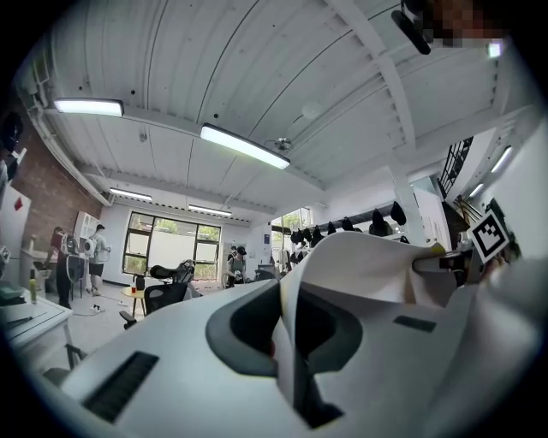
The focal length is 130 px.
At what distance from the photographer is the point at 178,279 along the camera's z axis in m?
0.993

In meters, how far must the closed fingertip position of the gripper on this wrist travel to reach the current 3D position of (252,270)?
5.211

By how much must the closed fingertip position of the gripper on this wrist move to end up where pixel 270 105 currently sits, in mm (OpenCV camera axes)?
(-82, -1330, 1090)

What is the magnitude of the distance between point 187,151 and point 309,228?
2.487m

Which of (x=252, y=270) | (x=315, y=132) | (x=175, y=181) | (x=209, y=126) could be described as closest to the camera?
(x=209, y=126)

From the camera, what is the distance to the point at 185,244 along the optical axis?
13.176 ft

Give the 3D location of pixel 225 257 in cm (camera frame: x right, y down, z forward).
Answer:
(-183.2, 142.7, 436.3)

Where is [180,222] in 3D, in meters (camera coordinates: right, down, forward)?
(-3.489, 0.194, 4.055)

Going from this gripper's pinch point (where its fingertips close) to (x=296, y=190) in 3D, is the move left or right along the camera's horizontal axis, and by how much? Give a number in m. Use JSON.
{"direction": "right", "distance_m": 0.473}

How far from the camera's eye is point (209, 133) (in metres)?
1.134

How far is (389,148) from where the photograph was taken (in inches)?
63.85

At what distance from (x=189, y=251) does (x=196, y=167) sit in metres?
3.342

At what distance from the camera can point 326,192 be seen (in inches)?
108.21

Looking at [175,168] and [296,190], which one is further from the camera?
[296,190]

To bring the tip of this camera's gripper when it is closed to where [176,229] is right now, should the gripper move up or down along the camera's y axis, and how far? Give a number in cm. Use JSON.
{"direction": "down", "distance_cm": 38.2}

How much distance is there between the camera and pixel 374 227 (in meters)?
1.464

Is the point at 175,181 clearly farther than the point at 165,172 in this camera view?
Yes

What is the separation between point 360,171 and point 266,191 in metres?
2.068

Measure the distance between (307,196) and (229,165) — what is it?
1942 mm

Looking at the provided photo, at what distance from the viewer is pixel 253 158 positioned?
2.026m

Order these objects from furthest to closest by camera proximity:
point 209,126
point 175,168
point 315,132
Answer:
point 175,168 → point 315,132 → point 209,126

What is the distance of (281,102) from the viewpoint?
116.3 centimetres

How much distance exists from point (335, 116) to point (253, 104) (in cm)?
100.4

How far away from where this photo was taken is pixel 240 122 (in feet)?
4.566

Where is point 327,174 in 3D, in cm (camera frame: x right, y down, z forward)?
(104.1, -87.4, 247.6)

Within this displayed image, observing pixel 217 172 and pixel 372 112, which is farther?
pixel 217 172

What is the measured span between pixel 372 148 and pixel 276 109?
164.1cm
